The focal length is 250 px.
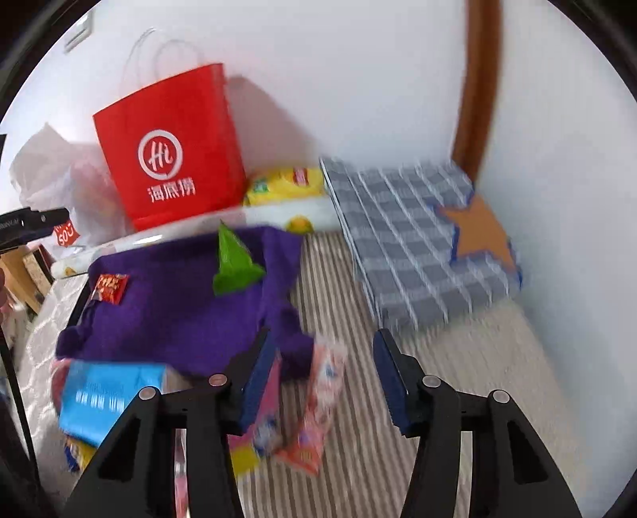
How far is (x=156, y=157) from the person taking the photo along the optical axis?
0.928ft

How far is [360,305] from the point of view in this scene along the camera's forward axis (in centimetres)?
28.1

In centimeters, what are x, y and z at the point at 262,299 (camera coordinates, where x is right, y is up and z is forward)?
(-6.3, -2.9, 24.8)

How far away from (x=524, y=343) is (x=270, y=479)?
1.054 ft

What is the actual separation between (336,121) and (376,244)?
27.8 centimetres

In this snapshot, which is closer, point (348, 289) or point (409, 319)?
point (409, 319)

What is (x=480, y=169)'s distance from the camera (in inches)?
16.67

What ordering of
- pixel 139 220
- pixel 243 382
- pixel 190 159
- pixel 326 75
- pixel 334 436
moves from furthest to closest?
pixel 139 220
pixel 326 75
pixel 190 159
pixel 334 436
pixel 243 382

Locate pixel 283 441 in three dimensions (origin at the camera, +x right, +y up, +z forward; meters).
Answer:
(-0.035, -0.147, 0.174)

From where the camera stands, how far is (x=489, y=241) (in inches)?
12.04

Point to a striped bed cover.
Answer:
[398,438]

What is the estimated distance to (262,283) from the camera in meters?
0.281

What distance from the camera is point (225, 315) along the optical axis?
0.864 feet

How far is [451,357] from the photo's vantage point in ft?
0.738

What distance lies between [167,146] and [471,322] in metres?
0.480

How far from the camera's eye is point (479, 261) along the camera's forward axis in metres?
0.287

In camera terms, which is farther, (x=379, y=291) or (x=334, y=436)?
(x=379, y=291)

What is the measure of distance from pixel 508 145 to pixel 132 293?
0.692 meters

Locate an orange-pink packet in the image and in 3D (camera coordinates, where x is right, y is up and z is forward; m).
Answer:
(319, 403), at (-0.004, -0.106, 0.178)
